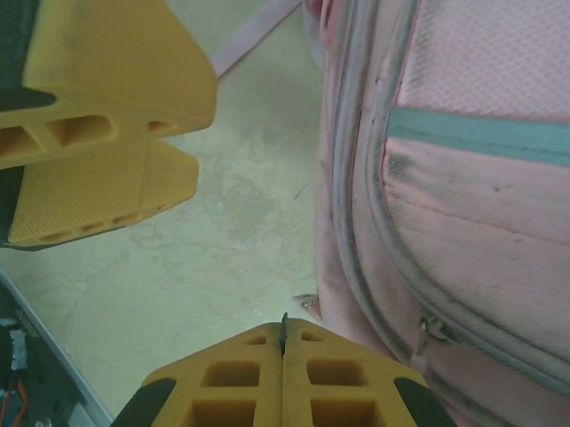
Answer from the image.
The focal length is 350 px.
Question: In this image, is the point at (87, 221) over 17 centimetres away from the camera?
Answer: no

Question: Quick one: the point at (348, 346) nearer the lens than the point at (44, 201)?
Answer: yes

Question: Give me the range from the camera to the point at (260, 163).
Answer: 24.6 centimetres

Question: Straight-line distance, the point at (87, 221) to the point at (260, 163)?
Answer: 14.2 centimetres

